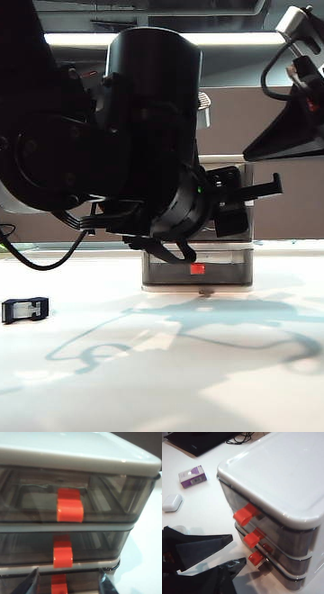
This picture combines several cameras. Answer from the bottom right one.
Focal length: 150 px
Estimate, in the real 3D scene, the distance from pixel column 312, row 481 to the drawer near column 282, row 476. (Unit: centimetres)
That's roughly 3 centimetres.
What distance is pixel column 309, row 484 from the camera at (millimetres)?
About 133 millimetres from the camera.
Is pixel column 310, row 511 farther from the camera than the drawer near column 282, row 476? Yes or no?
No
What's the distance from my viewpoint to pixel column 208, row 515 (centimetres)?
That's 36 centimetres.
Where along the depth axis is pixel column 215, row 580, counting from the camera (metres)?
Close to 0.08 metres.
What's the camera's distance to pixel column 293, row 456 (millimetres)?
Close to 167 millimetres.
